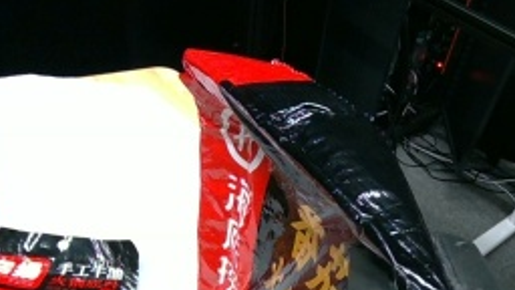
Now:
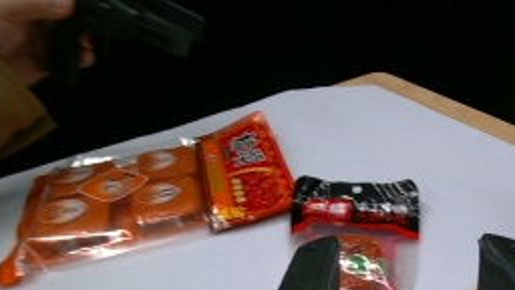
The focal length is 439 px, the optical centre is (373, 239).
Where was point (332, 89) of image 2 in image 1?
[86, 82]
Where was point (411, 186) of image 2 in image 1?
[130, 247]
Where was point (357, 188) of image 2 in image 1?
[64, 243]
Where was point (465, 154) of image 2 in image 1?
hidden
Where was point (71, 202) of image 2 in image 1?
out of view
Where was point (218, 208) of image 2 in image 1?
out of view
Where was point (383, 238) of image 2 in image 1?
out of view
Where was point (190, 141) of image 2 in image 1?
out of view
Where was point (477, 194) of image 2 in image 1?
hidden
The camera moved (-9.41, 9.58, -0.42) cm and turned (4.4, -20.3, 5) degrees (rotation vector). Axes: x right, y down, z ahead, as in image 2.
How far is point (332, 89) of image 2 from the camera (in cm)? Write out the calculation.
Match in image 1: (86, 82)
Lens distortion: small
With the camera's turn undone = (86, 82) rotated by (-4.4, 20.3, -5) degrees = (267, 154)
Shift in x = 267 - 332 = -65 px
Pixels from centre = 267 - 373 = -106 px
Depth = (focal length * move right - pixels from centre * move ahead) / shift = (439 * (-9.41) - (-106) * (-0.42)) / (-65) = (-4130.99 - 44.52) / (-65) = -4175.51 / (-65) = 64.2 cm
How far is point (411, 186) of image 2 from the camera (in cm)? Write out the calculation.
Match in image 1: (130, 247)
Lens distortion: small
With the camera's turn undone = (130, 247) rotated by (-4.4, 20.3, -5) degrees = (308, 291)
Shift in y = 291 - 186 = 105 px
Pixels from centre = 291 - 239 = 52 px
Depth = (focal length * move down - pixels from centre * move ahead) / shift = (439 * 9.58 - 52 * (-0.42)) / 105 = (4205.62 - (-21.84)) / 105 = 4227.46 / 105 = 40.3 cm
